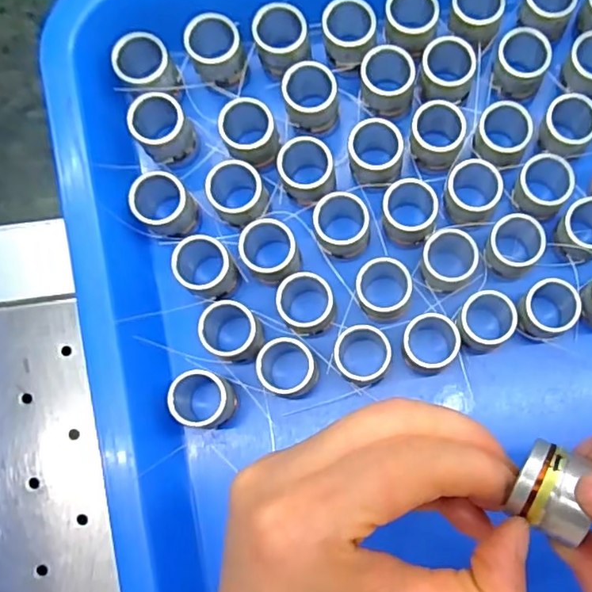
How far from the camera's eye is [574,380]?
24.8 centimetres

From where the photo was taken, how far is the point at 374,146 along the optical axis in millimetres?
287

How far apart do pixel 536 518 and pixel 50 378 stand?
23.0 centimetres

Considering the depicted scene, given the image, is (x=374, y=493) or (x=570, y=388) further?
(x=570, y=388)

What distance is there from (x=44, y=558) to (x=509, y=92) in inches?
12.18

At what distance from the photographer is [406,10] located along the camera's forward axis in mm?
286

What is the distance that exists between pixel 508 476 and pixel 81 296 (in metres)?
0.188

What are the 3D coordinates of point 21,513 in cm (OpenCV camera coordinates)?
(-12.2, 10.3, 27.0)

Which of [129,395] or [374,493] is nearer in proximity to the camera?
[374,493]

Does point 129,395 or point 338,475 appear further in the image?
point 129,395

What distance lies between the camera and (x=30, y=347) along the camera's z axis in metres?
0.289

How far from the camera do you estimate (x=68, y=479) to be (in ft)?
0.893

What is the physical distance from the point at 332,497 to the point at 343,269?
15.2cm

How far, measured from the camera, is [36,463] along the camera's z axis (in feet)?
0.903

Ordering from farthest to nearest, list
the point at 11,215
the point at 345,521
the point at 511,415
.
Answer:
1. the point at 11,215
2. the point at 511,415
3. the point at 345,521

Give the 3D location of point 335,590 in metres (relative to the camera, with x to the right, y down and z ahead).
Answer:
(0.010, 0.072, 0.126)

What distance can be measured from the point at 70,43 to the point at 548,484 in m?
0.265

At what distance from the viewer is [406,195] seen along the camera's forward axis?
27.9 centimetres

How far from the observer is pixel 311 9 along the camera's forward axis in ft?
0.975

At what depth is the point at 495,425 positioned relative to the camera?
0.245 metres

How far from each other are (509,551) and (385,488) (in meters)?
0.040

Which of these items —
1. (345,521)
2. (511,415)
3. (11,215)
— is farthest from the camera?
(11,215)

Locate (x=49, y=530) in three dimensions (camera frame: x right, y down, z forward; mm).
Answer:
(-110, 110, 266)
